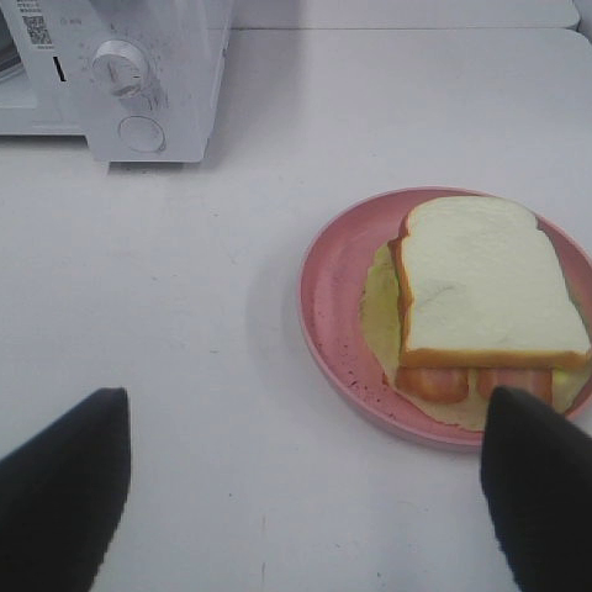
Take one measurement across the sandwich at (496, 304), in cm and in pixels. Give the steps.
True size ~ 12.9 cm
Endpoints: (375, 354), (564, 278)
Apparent size = sqrt((564 - 375)**2 + (354 - 278)**2) = 204 px
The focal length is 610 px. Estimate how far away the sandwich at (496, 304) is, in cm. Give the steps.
Distance from the camera = focal length * true size / apparent size = 610 * 12.9 / 204 = 38.6 cm
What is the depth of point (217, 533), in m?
0.346
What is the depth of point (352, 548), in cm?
34.2
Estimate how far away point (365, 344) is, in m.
0.415
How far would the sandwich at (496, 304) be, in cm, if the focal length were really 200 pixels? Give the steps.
Distance from the camera = focal length * true size / apparent size = 200 * 12.9 / 204 = 12.6 cm
